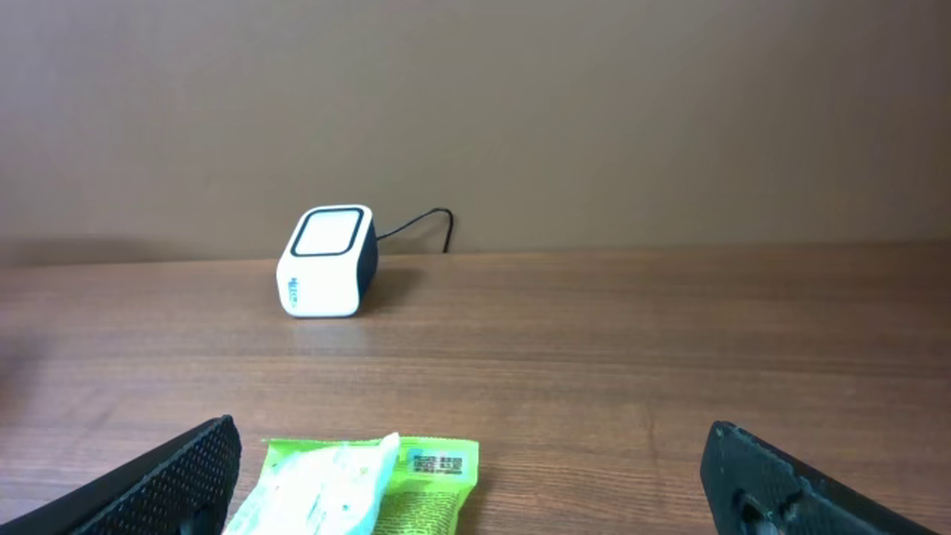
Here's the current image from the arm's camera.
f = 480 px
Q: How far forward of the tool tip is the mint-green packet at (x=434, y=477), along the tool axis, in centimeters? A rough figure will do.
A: Approx. 14 centimeters.
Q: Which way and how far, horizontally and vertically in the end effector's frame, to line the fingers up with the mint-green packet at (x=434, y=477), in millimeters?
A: The gripper should go 23 millimeters to the left and 170 millimeters down.
